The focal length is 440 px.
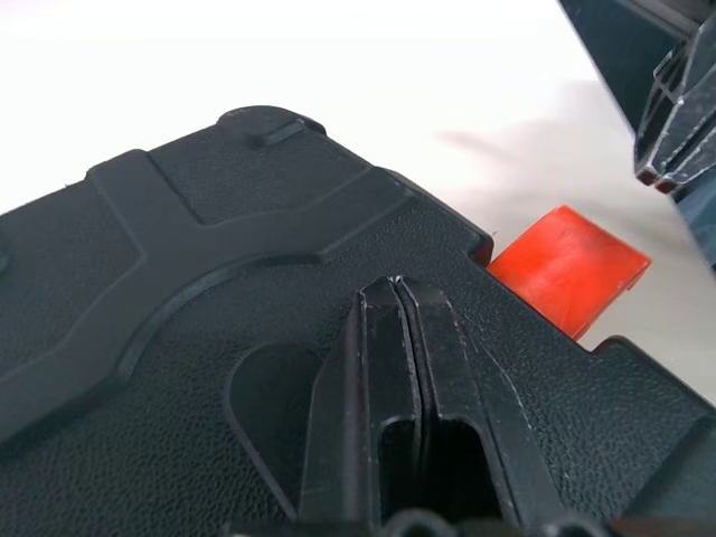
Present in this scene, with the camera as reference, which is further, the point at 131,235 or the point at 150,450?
the point at 131,235

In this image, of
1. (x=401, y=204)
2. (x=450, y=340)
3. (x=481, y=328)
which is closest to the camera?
(x=450, y=340)

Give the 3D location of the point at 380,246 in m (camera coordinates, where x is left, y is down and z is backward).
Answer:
(-0.007, -0.006, -0.117)

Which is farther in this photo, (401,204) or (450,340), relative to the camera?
(401,204)

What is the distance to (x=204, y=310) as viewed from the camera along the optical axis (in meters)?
0.10

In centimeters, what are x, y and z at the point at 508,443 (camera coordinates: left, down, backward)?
(-2.0, 2.2, -5.7)

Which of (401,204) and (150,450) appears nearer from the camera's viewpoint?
(150,450)

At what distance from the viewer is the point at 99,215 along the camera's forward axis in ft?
0.41

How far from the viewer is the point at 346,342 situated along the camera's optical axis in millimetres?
72

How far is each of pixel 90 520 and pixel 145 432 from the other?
0.053 feet

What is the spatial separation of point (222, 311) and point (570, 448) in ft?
0.26

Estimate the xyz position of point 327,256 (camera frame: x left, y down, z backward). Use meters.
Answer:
(0.007, -0.003, -0.114)

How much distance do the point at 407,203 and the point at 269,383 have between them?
0.217 feet

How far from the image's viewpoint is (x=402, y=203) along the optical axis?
0.13 metres

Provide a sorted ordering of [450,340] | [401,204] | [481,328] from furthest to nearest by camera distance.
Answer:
[401,204]
[481,328]
[450,340]

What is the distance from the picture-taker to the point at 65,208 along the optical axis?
0.417ft

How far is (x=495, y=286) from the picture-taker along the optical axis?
10.9 cm

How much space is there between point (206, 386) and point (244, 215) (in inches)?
2.02

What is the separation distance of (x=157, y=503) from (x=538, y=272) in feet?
0.33

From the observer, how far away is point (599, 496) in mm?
79

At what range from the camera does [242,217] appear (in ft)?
0.40

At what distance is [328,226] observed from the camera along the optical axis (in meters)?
0.12

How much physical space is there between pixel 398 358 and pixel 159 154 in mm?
115
